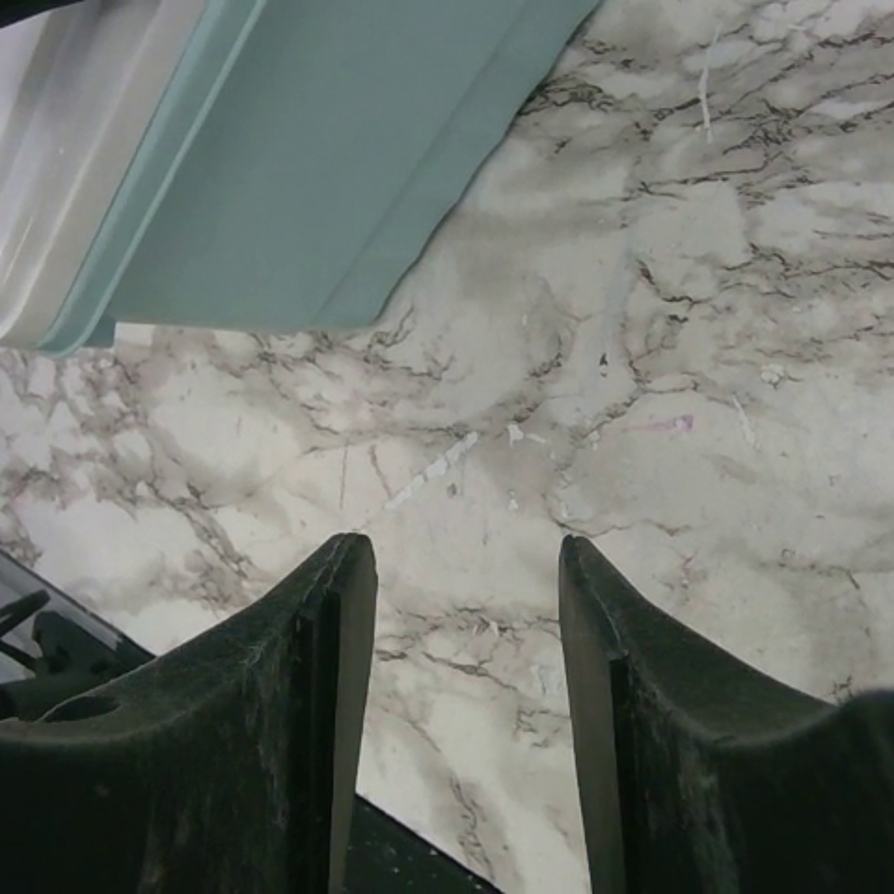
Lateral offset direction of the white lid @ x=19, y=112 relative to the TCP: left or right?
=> left
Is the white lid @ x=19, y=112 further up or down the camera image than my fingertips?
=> up
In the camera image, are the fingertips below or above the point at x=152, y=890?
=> above
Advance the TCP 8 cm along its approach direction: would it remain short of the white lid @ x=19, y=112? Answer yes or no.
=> yes
